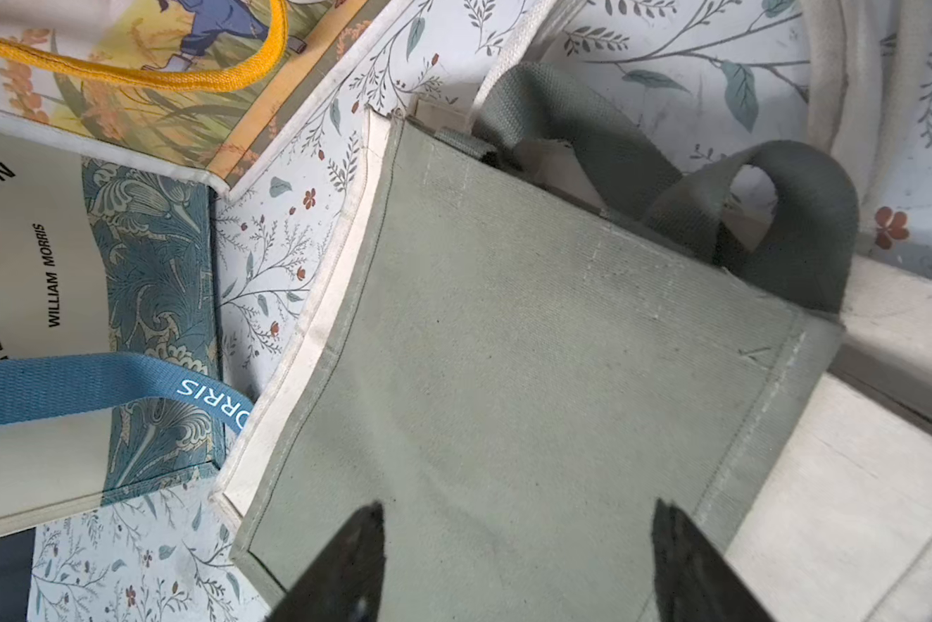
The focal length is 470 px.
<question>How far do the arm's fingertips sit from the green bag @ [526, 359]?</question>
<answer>13.1 centimeters.</answer>
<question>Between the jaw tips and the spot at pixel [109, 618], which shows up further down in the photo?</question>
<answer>The spot at pixel [109, 618].</answer>
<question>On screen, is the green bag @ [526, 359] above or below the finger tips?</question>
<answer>Above.</answer>
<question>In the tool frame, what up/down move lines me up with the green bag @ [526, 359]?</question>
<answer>5.2 centimeters down.</answer>
